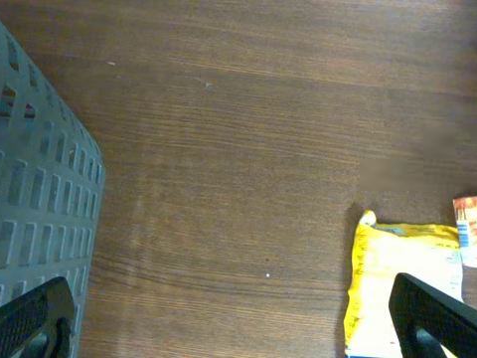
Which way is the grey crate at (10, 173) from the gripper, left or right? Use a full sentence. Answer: The grey crate at (10, 173) is positioned to the gripper's left.
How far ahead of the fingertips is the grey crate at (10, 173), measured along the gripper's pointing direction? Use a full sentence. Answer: Moving straight along its axis, the tool tip reaches the level of the grey crate at (10, 173) after 0.105 m.
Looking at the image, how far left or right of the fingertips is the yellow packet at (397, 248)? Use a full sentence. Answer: The sideways correction needed to align the end effector with the yellow packet at (397, 248) is 0.176 m to the right.
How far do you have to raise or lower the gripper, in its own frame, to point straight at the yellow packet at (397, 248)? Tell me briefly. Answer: Shift 0.145 m down.
